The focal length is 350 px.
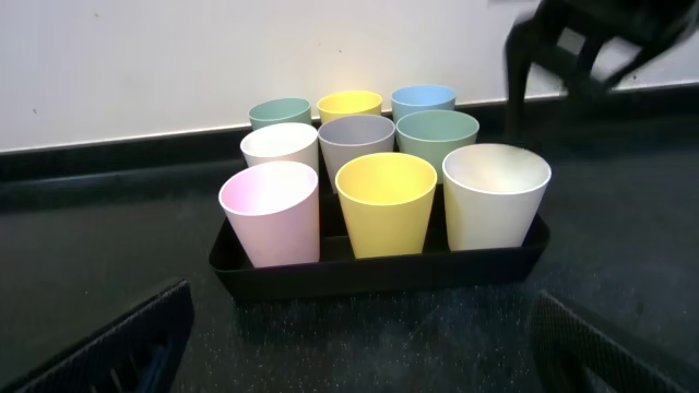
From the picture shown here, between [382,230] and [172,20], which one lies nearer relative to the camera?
[382,230]

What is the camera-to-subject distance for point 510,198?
281 millimetres

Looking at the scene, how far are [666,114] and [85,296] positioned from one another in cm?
89.1

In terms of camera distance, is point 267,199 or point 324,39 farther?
point 324,39

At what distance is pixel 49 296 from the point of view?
14.29 inches

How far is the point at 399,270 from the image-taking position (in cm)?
31.1

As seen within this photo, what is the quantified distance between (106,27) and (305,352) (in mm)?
565

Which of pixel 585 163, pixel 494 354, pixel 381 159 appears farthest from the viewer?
pixel 585 163

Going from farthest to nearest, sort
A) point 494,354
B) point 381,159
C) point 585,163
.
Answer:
point 585,163
point 381,159
point 494,354

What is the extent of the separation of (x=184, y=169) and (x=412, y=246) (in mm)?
442

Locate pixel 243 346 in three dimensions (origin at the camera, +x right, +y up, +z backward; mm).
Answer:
(-83, -124, -292)

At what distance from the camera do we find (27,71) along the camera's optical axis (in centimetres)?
56.1

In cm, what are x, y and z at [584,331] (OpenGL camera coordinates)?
(4.8, -2.7, -7.0)

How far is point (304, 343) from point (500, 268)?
182 mm

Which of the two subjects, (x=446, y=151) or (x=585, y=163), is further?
(x=585, y=163)

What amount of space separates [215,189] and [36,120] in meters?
0.363

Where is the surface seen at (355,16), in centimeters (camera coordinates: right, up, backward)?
(1.9, 27.6, -53.7)

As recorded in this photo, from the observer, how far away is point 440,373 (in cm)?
25.8

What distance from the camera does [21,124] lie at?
603mm

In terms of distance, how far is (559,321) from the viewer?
77 mm

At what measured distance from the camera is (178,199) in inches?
20.22

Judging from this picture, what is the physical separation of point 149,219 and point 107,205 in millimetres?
98

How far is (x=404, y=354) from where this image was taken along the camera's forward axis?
27.3 cm
